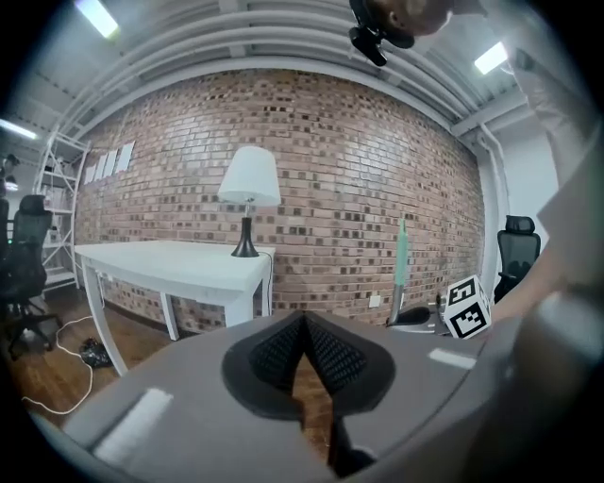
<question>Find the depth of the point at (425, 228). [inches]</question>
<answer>39.8</answer>
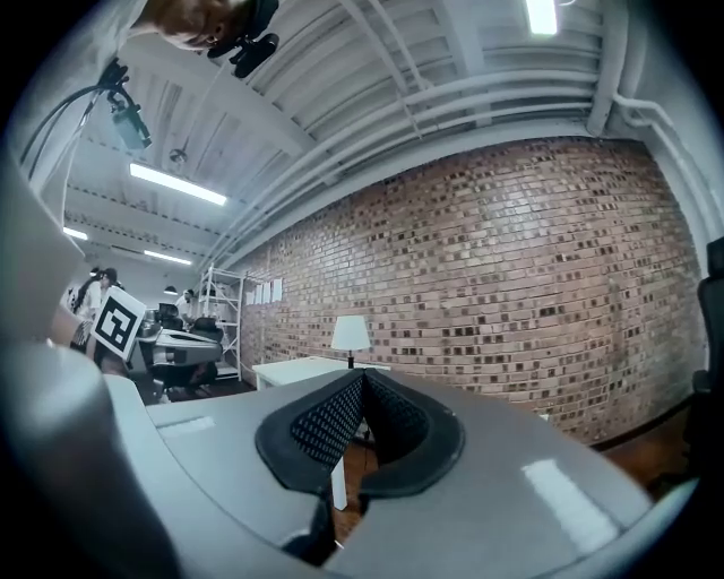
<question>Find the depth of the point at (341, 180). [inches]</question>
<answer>71.0</answer>
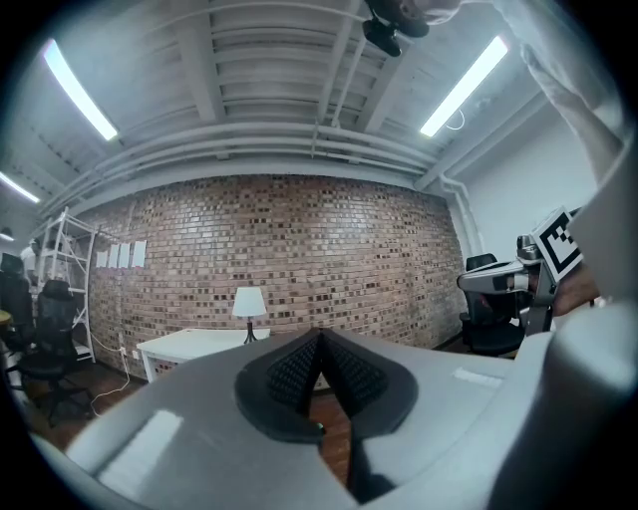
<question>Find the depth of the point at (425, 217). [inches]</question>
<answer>76.9</answer>
